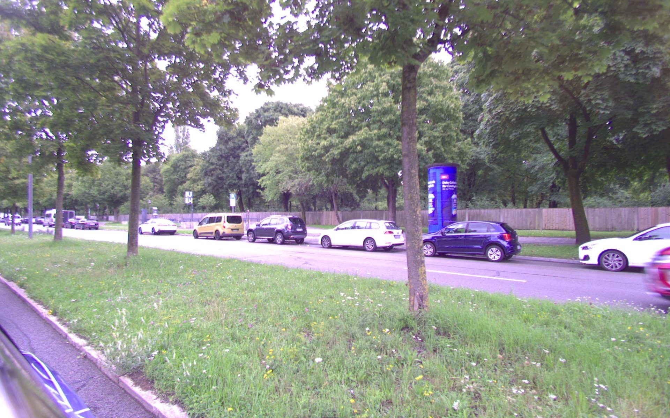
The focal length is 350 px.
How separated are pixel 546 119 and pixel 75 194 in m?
66.6

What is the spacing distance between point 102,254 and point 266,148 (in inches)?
1336

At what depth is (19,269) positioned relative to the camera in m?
7.81

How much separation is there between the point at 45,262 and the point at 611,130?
62.1 feet

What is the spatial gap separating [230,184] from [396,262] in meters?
54.3

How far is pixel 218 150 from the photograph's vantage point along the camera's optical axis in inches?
2442

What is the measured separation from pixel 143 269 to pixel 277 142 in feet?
118

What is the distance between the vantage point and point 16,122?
13.9 m

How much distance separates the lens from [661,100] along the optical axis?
9734 millimetres

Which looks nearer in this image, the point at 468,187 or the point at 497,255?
the point at 497,255

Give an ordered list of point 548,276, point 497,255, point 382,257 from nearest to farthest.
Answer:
point 548,276 → point 497,255 → point 382,257

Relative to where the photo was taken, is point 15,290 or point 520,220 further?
point 520,220

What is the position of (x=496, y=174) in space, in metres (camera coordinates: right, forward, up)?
(16.36, 34.13, 3.15)

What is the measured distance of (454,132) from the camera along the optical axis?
2329 centimetres

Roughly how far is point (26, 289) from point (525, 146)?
2074 cm

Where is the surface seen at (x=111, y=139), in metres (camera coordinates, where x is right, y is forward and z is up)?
(-5.92, 9.45, 1.81)

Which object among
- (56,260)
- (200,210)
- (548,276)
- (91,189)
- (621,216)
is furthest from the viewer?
(200,210)

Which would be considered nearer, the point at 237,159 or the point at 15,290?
the point at 15,290

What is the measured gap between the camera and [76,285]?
6217 millimetres

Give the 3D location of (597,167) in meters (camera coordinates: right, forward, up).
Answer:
(14.20, 18.45, 2.07)

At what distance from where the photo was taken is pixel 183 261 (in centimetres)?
974

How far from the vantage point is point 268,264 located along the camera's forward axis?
35.3 feet

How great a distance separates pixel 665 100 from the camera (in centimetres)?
968
